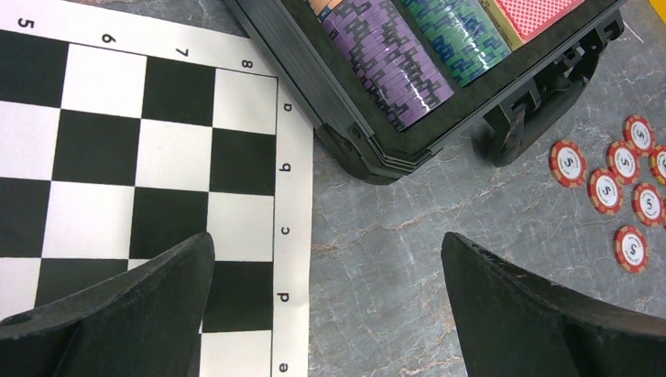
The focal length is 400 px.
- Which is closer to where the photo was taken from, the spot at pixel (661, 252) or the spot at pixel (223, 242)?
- I'd say the spot at pixel (223, 242).
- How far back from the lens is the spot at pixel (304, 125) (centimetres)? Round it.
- 24 centimetres from the camera.
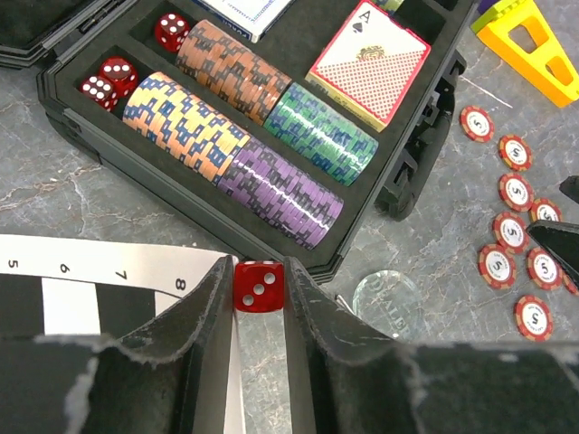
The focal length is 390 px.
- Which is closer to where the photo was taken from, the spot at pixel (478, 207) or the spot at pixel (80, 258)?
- I'd say the spot at pixel (80, 258).
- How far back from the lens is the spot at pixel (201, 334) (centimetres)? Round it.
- 8 centimetres from the camera.
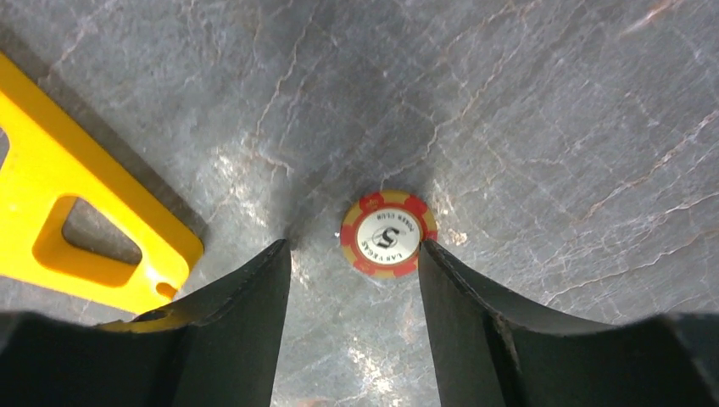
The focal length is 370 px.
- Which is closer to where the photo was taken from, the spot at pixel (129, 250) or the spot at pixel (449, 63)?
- I'd say the spot at pixel (449, 63).
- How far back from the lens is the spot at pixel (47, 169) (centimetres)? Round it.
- 12 centimetres from the camera.
